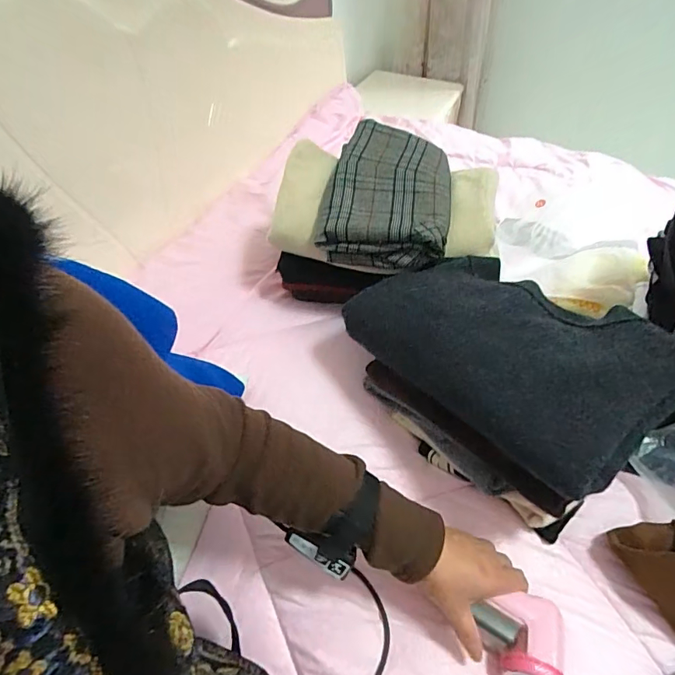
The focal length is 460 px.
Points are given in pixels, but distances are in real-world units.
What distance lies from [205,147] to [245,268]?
42.4 centimetres

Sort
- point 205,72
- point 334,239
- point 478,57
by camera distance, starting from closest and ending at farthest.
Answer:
point 334,239 < point 205,72 < point 478,57

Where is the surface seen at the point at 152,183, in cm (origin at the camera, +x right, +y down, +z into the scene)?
(-39.4, -33.3, 99.6)

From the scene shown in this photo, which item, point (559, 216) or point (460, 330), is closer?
point (460, 330)

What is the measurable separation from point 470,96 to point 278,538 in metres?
2.050

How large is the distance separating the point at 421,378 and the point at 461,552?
17.8 cm

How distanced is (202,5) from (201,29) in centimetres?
6.9

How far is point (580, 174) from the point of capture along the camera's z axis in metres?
1.172

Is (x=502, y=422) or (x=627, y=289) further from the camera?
(x=627, y=289)

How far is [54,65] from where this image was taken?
0.745 meters

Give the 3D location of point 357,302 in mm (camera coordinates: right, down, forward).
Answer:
(27, -47, 605)

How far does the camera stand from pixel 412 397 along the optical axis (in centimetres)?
54.3

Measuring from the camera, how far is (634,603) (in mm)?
483

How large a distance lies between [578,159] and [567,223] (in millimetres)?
410

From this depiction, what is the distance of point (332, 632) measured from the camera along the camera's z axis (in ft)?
1.538

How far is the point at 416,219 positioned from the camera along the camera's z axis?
0.630 m

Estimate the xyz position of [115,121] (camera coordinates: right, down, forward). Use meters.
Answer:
(-0.401, -0.393, 0.843)

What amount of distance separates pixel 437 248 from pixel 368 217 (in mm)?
106

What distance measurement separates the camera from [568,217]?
98.7cm

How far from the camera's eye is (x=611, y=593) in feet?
1.624

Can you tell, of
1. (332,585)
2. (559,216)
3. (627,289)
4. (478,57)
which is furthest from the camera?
(478,57)

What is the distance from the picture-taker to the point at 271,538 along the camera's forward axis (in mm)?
533

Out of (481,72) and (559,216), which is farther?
(481,72)
